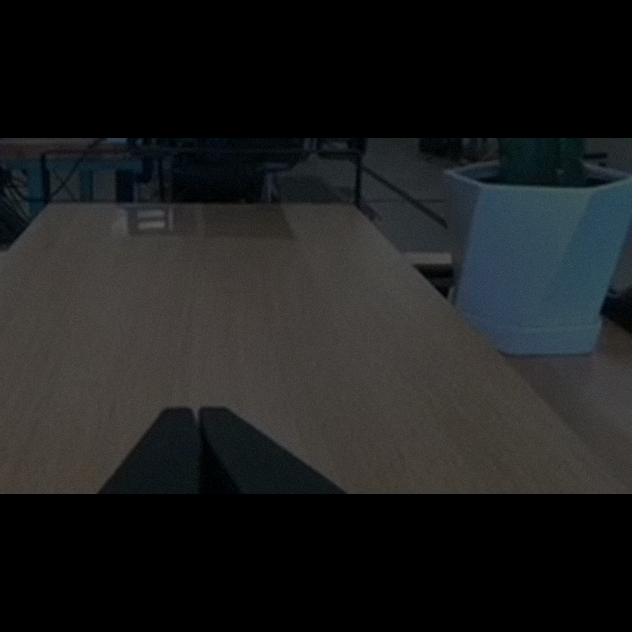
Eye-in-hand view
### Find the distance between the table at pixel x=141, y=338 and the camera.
10.5 inches

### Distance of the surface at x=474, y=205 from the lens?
26.1 inches

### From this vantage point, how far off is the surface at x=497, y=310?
26.8 inches

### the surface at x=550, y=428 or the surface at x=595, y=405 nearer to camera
The surface at x=550, y=428

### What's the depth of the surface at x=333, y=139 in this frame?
24.3 inches

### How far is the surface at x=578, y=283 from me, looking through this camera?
26.3 inches

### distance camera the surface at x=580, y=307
26.7 inches

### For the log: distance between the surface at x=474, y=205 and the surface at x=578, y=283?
4.0 inches

